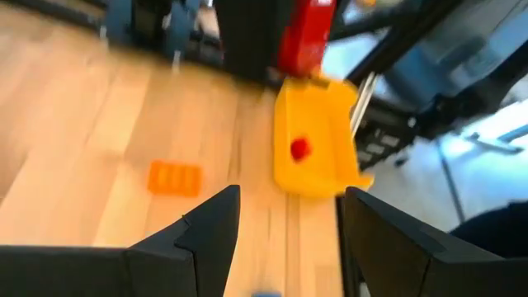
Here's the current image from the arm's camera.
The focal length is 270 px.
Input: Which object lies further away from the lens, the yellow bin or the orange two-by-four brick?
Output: yellow bin
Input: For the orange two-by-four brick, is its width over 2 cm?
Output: yes
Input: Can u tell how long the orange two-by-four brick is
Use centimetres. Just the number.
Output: 6.3
